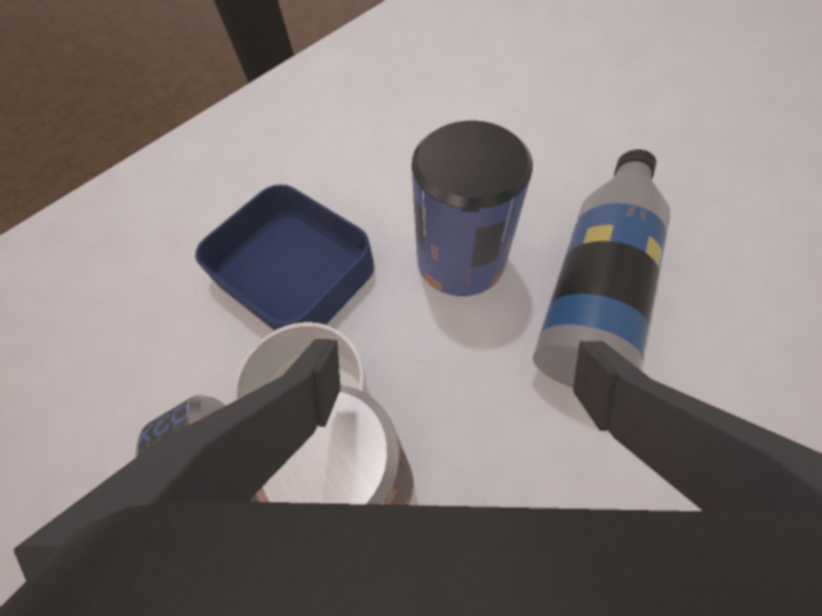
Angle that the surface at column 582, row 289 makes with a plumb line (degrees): 55
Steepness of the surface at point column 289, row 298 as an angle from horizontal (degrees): 0
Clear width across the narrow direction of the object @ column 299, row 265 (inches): 3.8
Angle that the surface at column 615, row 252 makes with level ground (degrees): 10
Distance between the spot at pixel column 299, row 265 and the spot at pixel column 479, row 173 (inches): 7.0
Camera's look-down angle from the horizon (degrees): 62
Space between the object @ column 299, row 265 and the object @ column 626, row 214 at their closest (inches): 5.5
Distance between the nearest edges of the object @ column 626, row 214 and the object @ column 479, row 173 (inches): 1.5
